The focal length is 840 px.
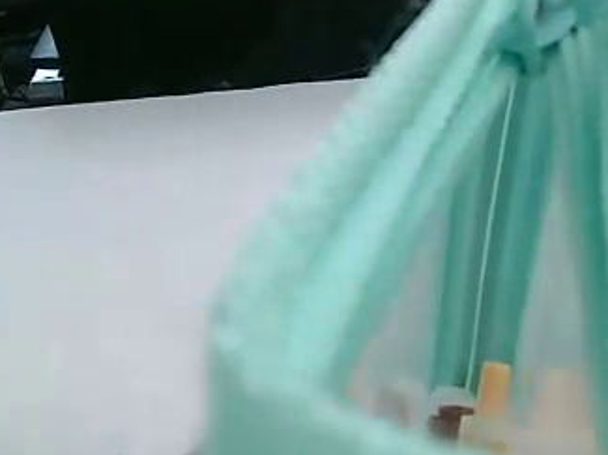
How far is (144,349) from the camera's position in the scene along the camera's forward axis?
1.170 feet

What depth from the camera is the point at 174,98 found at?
51.8 centimetres

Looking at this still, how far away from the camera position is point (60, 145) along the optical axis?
0.482 m

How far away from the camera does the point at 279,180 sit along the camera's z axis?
0.443 m

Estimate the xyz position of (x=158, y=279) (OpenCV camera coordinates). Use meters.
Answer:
(-0.065, 0.024, 0.391)

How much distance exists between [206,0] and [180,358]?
38.7cm

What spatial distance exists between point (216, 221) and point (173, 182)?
0.043m

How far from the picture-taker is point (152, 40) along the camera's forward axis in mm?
694

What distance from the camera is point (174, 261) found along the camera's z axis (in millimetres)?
400

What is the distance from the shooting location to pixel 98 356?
35.6 centimetres

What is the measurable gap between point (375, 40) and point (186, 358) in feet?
1.352

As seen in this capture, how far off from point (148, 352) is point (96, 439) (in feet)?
0.144

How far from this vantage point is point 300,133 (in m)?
0.480

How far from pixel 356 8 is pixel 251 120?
221mm

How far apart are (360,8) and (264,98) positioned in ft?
0.647

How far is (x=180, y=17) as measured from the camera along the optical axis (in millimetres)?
676

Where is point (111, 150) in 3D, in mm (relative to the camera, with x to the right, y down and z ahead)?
(-104, -42, 475)

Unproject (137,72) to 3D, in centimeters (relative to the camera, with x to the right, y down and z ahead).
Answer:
(-13.6, -12.9, 71.8)
